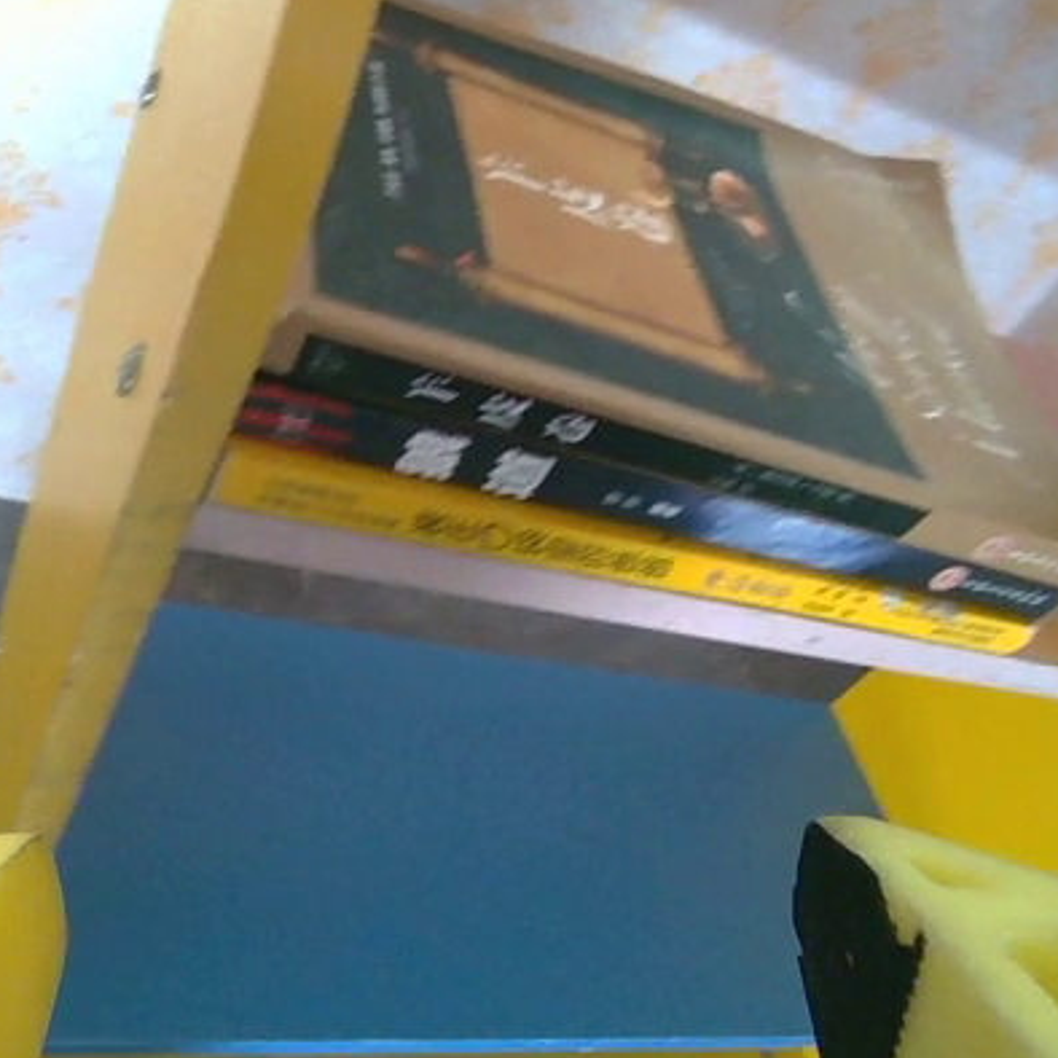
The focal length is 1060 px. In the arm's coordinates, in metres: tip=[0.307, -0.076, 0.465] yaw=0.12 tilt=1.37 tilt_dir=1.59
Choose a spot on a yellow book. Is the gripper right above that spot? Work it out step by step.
Yellow book: pixel (656, 559)
Where the gripper would land: below the image
Gap right in the image ≈ 0.068 m
Gap up in the image ≈ 0.110 m
Image right, in the arm's axes = (cos(yaw), sin(yaw)) = (cos(0.12), sin(0.12)) = (0.993, 0.120)
Image up, in the arm's axes = (-sin(yaw), cos(yaw)) = (-0.120, 0.993)
Move = gap right * image right + gap up * image up = 0.068 * (0.993, 0.120) + 0.110 * (-0.120, 0.993) = (0.054, 0.117) m
Target = tip + move = (0.307, -0.076) + (0.054, 0.117) = (0.361, 0.041) m
Length of the move = sqrt(0.054^2 + 0.117^2) = 0.129 m
Lined up (within 0.02 m)? 0.129 >= 0.02, so no
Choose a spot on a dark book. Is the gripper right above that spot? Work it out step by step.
Dark book: pixel (602, 471)
Where the gripper would land: below the image
Gap right in the image ≈ 0.045 m
Gap up in the image ≈ 0.109 m
Image right, in the arm's axes = (cos(yaw), sin(yaw)) = (cos(0.12), sin(0.12)) = (0.993, 0.120)
Image up, in the arm's axes = (-sin(yaw), cos(yaw)) = (-0.120, 0.993)
Move = gap right * image right + gap up * image up = 0.045 * (0.993, 0.120) + 0.109 * (-0.120, 0.993) = (0.032, 0.114) m
Target = tip + move = (0.307, -0.076) + (0.032, 0.114) = (0.339, 0.038) m
Length of the move = sqrt(0.032^2 + 0.114^2) = 0.118 m
Lined up (within 0.02 m)? 0.118 >= 0.02, so no
